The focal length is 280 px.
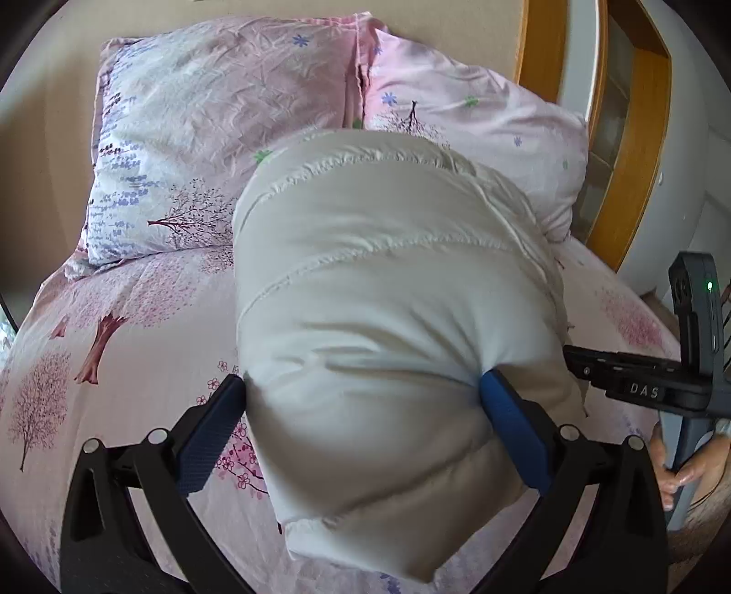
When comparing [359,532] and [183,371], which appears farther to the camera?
[183,371]

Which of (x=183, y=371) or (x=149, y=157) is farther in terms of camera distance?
(x=149, y=157)

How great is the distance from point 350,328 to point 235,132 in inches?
13.53

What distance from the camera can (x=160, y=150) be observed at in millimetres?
263

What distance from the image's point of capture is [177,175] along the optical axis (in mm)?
282

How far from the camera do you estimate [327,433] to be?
8.9cm

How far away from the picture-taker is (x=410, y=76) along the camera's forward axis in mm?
326

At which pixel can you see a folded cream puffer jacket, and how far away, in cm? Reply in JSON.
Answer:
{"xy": [389, 292], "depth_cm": 10.8}

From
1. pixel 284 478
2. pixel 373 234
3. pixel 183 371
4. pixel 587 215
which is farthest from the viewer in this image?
pixel 587 215

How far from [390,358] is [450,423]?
34 millimetres

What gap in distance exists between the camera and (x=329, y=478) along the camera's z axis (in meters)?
0.083

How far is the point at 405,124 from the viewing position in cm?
37.2

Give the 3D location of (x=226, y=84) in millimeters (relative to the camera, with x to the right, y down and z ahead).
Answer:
(-185, -293, 263)

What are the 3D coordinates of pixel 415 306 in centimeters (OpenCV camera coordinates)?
(2.0, 0.2, 10.7)

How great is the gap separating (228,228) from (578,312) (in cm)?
55.8

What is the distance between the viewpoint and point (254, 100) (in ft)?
0.949

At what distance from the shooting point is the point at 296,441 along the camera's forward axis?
0.297 feet

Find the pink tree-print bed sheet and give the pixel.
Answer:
(114, 347)

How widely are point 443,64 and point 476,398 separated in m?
0.450
